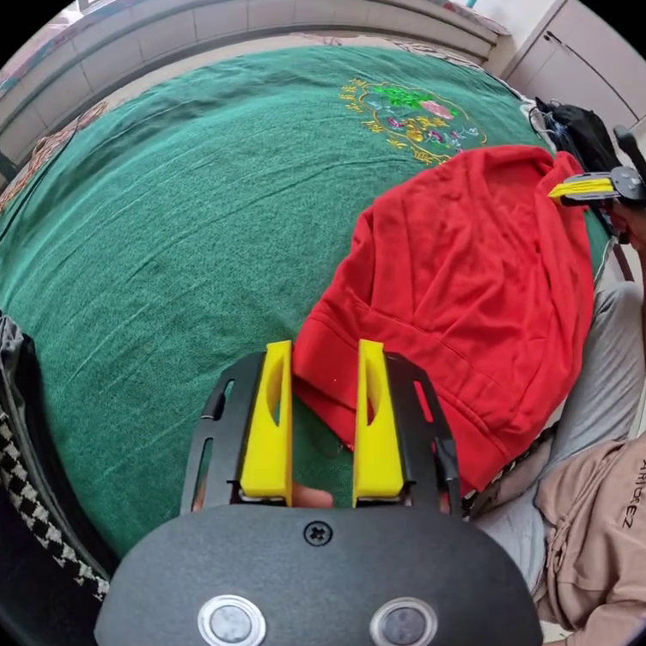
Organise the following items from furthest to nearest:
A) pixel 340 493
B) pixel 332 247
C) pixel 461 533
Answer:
pixel 332 247 > pixel 340 493 > pixel 461 533

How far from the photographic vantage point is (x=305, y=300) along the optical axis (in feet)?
0.685

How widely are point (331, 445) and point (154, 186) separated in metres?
0.341

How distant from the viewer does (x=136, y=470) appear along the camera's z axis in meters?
0.155

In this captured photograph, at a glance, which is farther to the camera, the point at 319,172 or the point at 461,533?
the point at 319,172

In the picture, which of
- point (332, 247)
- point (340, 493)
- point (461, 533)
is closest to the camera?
point (461, 533)

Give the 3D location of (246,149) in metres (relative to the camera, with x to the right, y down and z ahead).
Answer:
(-0.091, -0.212, 0.246)

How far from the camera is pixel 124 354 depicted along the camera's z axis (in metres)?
0.181

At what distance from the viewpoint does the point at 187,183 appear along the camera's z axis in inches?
9.02

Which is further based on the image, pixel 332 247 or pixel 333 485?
pixel 332 247

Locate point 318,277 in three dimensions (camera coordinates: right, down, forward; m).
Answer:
(-0.004, -0.040, 0.215)

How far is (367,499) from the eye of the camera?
5.7cm

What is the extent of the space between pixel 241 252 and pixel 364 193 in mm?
145

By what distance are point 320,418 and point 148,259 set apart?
0.227m

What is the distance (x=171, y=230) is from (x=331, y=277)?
0.565 ft

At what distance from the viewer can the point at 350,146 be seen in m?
0.265

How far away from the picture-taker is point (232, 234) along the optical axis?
0.217 metres

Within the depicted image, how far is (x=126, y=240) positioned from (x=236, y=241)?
0.440ft

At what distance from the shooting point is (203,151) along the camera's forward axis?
0.797 feet

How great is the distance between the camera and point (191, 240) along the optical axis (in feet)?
0.697

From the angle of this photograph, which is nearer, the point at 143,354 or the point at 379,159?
the point at 143,354

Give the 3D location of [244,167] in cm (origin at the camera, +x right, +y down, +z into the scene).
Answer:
(-8.8, -17.8, 23.8)

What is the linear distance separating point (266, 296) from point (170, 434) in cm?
14.8
